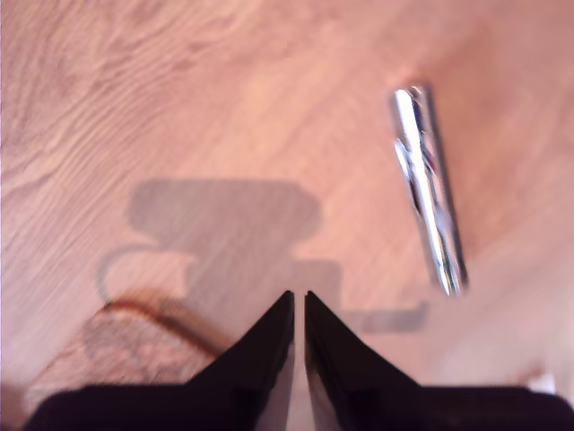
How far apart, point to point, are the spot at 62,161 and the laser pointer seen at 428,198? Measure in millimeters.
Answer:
About 176 mm.
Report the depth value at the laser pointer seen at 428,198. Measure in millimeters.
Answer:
About 210 mm.
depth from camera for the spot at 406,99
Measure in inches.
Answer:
About 7.4 in.
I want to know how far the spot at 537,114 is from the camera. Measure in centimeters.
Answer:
About 20.0 cm.
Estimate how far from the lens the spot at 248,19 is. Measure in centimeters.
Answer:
About 17.0 cm.
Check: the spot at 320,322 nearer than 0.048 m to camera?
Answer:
No.
